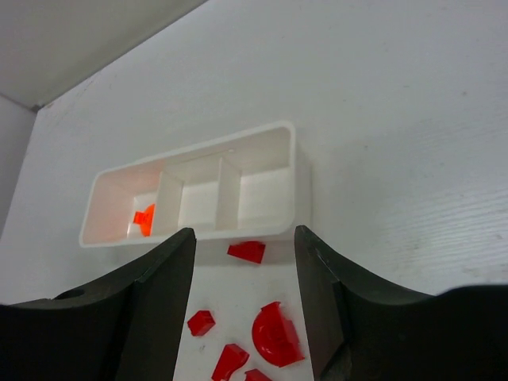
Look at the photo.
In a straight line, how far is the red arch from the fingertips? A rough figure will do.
6 in
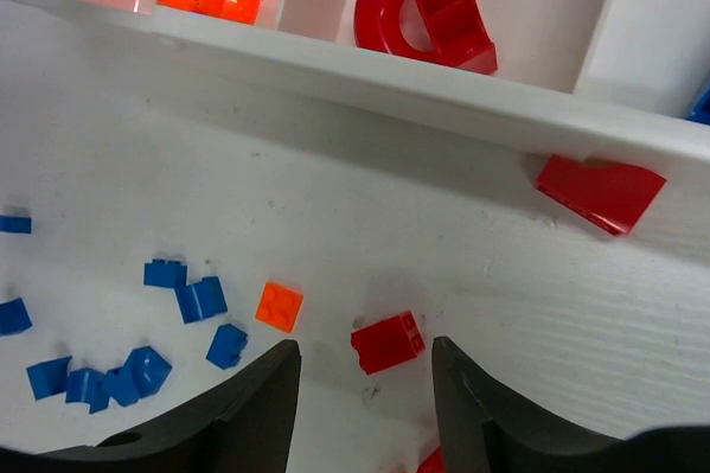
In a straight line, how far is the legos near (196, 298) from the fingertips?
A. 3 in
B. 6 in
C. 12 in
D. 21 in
A
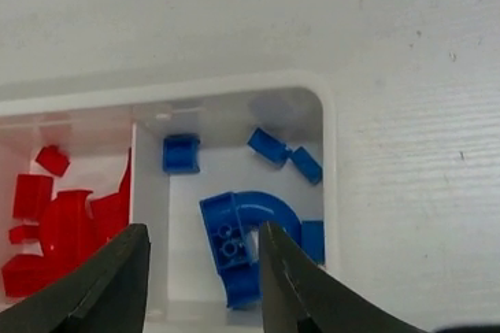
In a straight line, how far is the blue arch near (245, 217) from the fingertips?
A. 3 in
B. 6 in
A
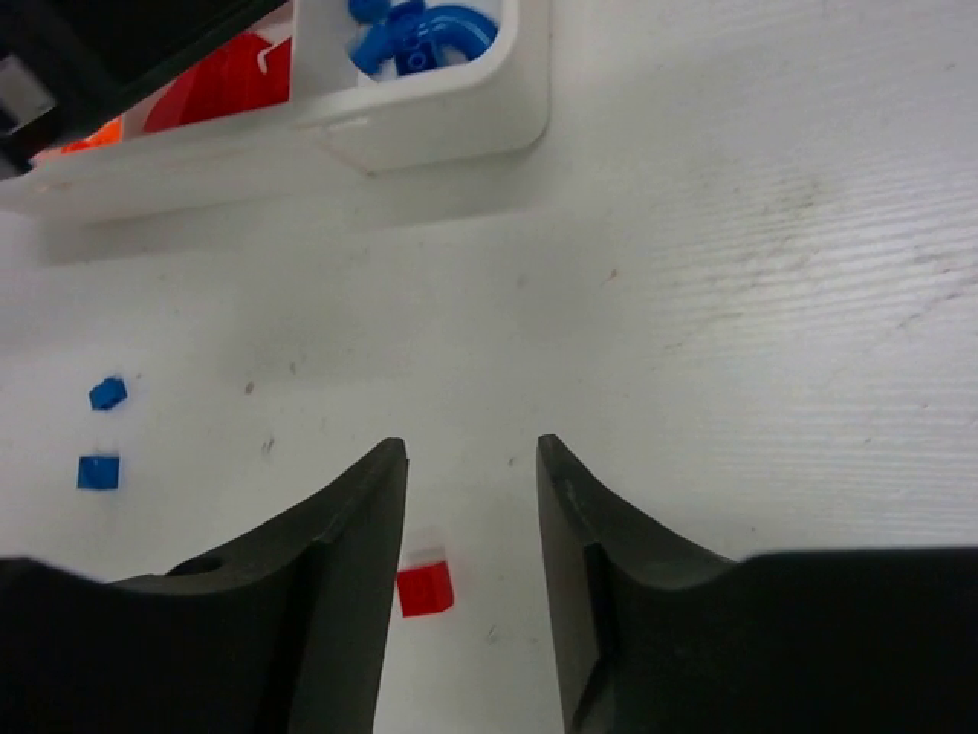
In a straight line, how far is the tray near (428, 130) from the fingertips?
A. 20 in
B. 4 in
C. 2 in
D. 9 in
B
